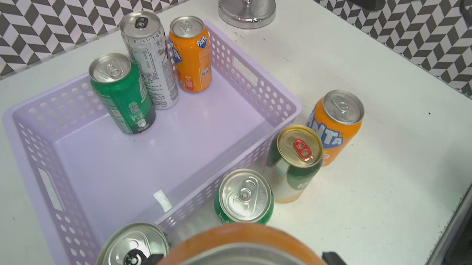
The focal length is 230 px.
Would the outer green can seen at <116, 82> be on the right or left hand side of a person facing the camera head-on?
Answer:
right
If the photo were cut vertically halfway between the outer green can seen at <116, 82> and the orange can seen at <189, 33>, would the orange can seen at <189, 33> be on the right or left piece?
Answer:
right
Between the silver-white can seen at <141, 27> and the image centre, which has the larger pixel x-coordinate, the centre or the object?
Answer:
the centre
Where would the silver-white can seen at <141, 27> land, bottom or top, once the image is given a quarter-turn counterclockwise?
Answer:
bottom
